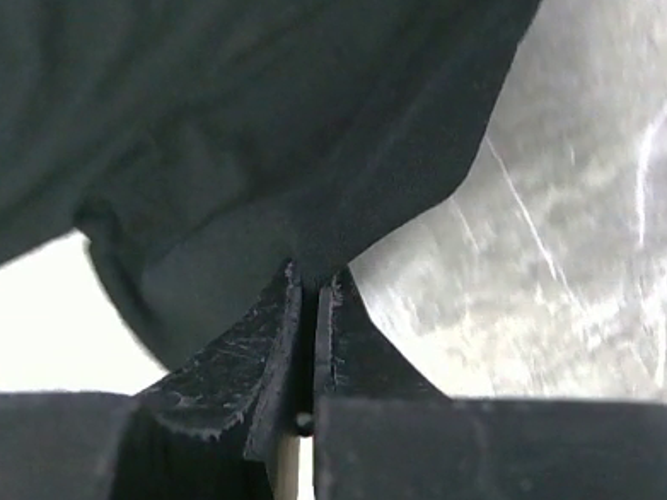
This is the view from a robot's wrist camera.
pixel 195,31 camera range:
26.2 cm
depth of pixel 454,130:
24.2 cm
distance camera to pixel 570,116:
25.0 cm
depth of pixel 193,12:
26.1 cm
depth at pixel 550,28:
24.5 cm
pixel 326,28 depth value:
25.6 cm
